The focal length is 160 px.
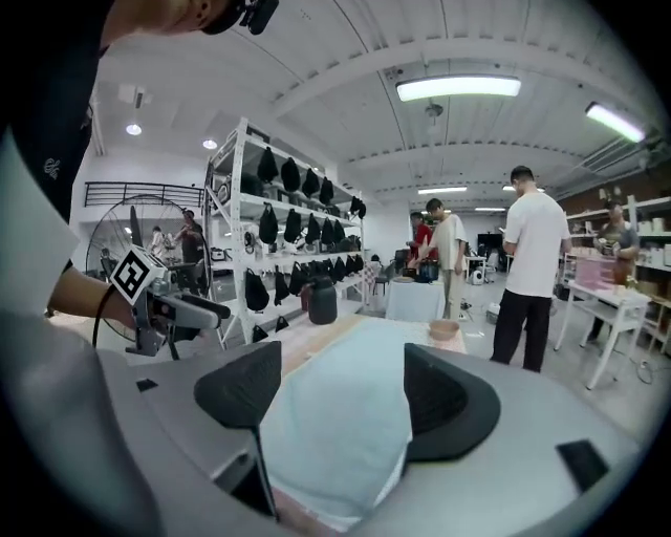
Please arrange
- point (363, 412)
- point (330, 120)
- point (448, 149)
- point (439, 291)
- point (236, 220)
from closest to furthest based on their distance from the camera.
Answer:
1. point (363, 412)
2. point (236, 220)
3. point (439, 291)
4. point (330, 120)
5. point (448, 149)

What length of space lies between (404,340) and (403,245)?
17.899 ft

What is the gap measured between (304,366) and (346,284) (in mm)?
1664

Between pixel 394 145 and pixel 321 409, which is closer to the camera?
pixel 321 409

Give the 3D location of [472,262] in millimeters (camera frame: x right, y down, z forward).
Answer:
(4311, -123, 4207)

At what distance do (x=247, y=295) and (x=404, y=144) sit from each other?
10.725 feet

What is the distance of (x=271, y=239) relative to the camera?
3.308 ft

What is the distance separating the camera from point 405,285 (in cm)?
178.9

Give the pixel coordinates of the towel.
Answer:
(341, 426)

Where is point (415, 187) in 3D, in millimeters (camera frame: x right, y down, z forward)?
(2339, -2412, 4230)

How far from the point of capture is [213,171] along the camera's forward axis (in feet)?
3.452

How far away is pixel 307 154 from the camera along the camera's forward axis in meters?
2.252

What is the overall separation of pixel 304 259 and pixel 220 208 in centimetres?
75.3

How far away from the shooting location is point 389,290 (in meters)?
1.902

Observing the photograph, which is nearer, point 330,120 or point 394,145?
point 330,120

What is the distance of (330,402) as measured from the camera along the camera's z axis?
28.9cm

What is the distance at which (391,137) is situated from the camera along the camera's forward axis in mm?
2166

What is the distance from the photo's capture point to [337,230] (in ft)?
5.672
